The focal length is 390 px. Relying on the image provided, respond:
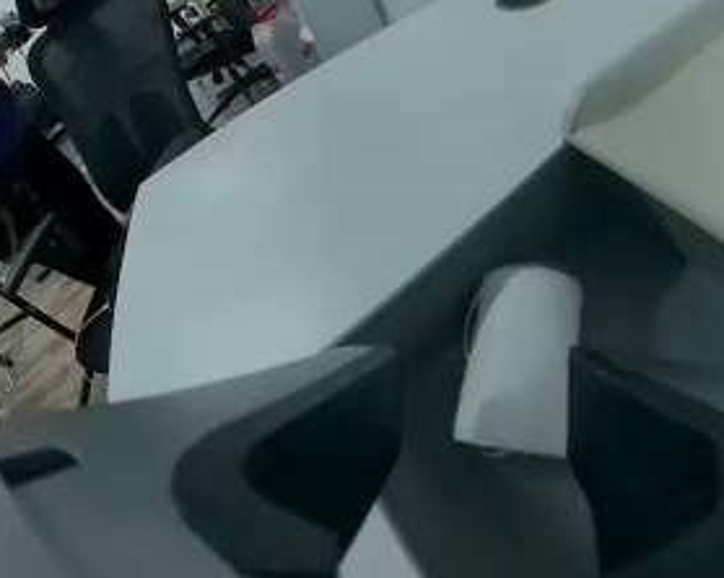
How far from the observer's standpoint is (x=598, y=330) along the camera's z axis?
152 mm

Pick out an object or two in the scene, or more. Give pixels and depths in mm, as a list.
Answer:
- small white roll [517, 353]: 126 mm

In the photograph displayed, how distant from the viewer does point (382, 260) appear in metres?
0.231

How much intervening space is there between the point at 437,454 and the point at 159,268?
0.288 m

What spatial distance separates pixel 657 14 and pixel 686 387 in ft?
1.044

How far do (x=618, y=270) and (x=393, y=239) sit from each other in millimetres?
127

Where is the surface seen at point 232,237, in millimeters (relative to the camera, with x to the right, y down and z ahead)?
(-102, -37, 318)

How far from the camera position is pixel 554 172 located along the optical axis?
0.128 meters

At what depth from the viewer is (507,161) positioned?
0.706ft

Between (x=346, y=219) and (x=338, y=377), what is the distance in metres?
0.187

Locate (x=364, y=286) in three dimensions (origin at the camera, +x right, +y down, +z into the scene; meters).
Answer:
(0.001, -0.001, 0.229)

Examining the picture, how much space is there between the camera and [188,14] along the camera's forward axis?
7.181 feet

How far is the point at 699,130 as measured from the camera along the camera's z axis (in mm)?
92

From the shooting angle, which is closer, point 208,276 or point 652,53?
point 652,53

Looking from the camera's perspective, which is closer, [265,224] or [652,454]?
[652,454]

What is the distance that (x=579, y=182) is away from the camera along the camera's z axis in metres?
0.141

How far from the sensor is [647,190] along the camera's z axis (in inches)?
3.96
